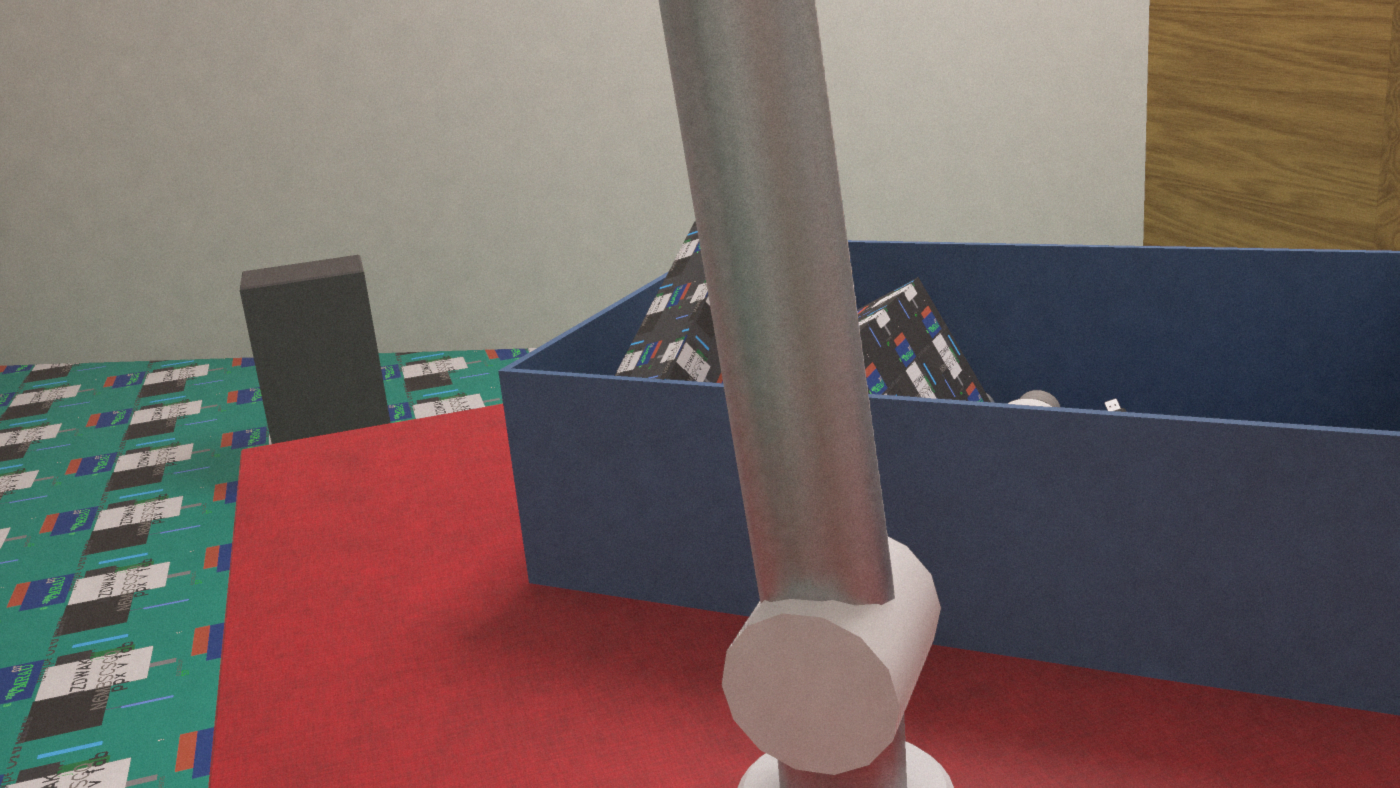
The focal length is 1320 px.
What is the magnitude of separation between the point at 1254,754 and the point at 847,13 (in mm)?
3117

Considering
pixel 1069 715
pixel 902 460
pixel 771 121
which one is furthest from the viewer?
pixel 902 460

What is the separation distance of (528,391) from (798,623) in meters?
0.394

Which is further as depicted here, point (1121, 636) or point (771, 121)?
point (1121, 636)

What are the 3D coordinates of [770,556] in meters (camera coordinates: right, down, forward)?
(0.033, 0.075, 0.612)

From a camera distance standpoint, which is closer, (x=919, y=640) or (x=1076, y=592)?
(x=919, y=640)

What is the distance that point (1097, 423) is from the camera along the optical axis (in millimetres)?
770

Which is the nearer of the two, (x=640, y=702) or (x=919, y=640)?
(x=919, y=640)

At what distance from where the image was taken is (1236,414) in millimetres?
1125

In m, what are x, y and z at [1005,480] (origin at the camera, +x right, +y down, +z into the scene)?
(0.186, 0.053, 0.807)

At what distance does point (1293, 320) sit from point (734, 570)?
52.1 centimetres

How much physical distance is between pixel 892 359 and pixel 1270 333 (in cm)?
35.2

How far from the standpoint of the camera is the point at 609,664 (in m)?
0.880

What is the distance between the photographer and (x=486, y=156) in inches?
153.44

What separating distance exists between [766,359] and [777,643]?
13.3cm

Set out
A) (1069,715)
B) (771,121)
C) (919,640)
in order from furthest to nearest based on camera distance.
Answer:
(1069,715) → (919,640) → (771,121)

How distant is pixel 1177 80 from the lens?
234.9cm

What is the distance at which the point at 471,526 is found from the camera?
3.636 ft

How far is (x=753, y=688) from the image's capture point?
24.40 inches

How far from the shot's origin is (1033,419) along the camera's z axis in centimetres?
78.6

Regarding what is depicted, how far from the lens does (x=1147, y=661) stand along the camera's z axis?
2.649 feet

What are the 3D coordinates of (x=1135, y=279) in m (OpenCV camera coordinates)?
(0.369, -0.097, 1.122)

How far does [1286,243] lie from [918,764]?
1.741 meters
